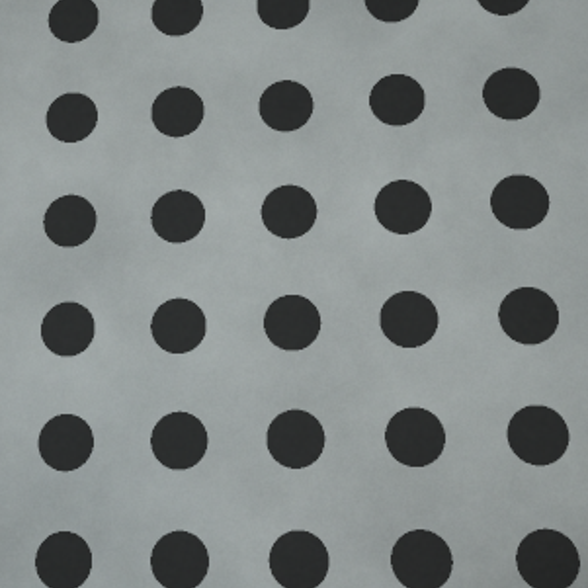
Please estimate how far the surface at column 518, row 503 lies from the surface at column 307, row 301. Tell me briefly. Approximately 3.9 inches.
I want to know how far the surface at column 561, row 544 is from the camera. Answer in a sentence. The depth is 8.5 inches.
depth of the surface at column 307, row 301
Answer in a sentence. It's roughly 9.1 inches from the lens.
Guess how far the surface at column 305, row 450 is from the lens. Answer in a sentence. It's 8.7 inches away.
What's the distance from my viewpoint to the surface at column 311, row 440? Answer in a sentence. Its depth is about 8.7 inches.
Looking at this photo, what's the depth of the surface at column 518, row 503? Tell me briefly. About 8.6 inches.
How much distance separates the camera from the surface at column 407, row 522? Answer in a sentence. The surface at column 407, row 522 sits about 8.5 inches away.
